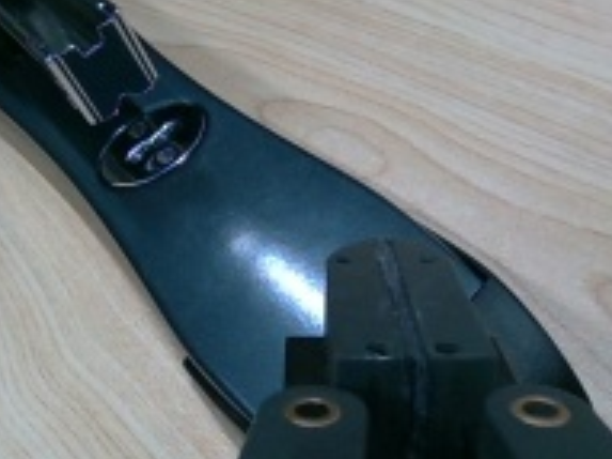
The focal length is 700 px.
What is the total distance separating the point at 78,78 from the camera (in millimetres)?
142

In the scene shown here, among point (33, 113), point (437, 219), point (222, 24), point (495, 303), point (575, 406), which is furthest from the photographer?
point (222, 24)

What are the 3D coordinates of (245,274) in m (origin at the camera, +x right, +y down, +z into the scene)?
(-0.010, 0.008, 0.119)

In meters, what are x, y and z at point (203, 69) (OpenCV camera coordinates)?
(-0.030, -0.046, 0.205)

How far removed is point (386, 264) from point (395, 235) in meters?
0.022

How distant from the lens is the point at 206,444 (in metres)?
0.129

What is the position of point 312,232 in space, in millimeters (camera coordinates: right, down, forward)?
(1, 1, 122)

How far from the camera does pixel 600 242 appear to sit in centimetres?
13.2

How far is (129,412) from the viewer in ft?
0.453

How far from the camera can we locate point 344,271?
93 millimetres

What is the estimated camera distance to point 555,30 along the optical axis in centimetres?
17.3

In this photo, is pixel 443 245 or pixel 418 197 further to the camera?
pixel 418 197

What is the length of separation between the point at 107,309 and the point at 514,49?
0.380ft

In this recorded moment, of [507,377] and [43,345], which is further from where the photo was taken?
[43,345]

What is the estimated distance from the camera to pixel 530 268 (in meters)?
0.133

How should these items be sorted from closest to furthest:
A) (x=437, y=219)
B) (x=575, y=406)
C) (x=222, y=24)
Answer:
(x=575, y=406) → (x=437, y=219) → (x=222, y=24)

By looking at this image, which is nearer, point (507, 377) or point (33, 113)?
point (507, 377)

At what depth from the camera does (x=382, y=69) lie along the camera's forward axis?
18.2cm

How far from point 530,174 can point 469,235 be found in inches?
0.78

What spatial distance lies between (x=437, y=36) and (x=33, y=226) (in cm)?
11.6

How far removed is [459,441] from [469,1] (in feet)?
0.478

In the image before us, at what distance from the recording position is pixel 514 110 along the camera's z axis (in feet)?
0.525

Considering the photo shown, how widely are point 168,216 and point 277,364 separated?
0.058m
